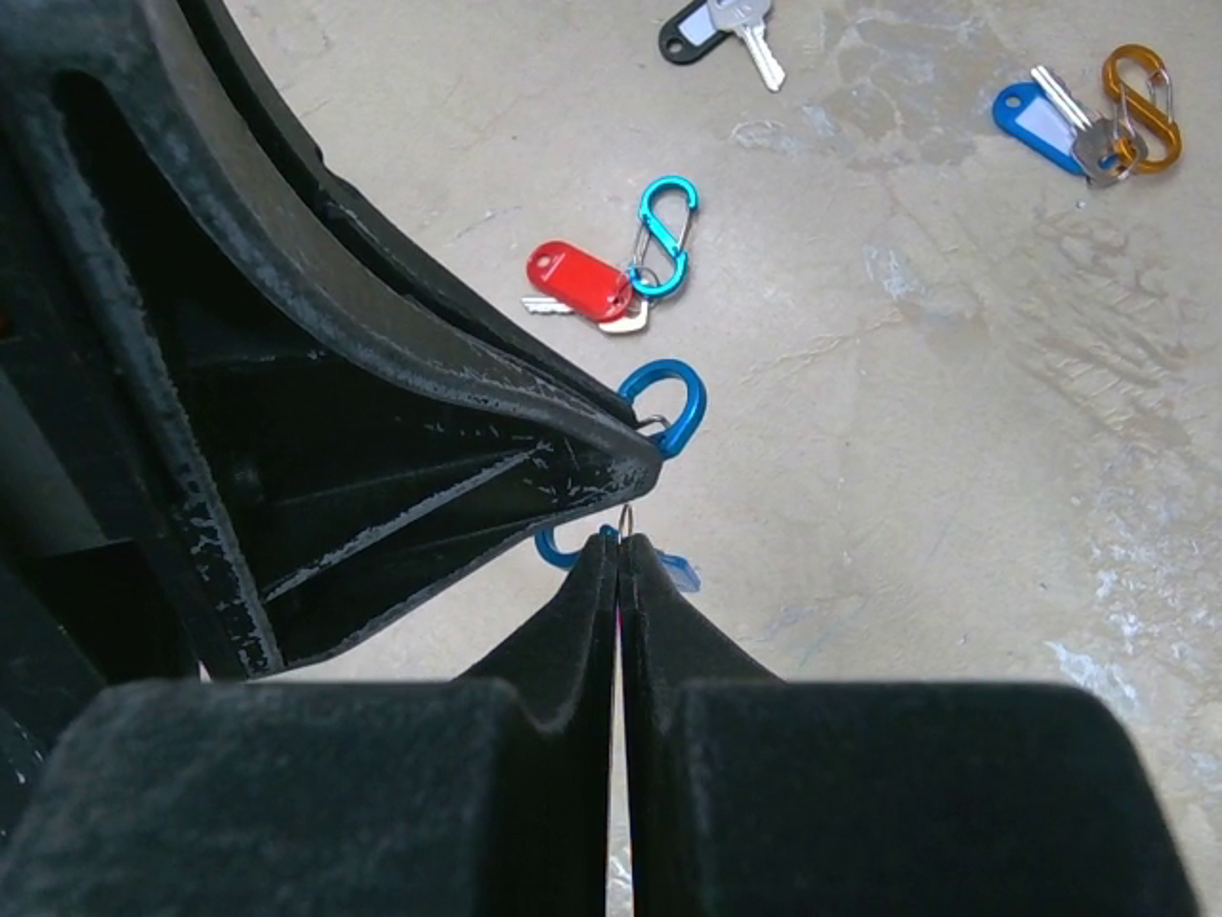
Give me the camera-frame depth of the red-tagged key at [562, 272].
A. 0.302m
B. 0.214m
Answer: A
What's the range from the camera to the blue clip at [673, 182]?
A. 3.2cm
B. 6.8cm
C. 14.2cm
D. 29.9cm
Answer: D
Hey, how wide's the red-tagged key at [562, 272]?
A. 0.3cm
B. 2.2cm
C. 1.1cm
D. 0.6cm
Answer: B
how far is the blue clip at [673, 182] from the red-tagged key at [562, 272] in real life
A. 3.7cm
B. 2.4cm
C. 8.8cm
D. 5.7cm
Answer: D
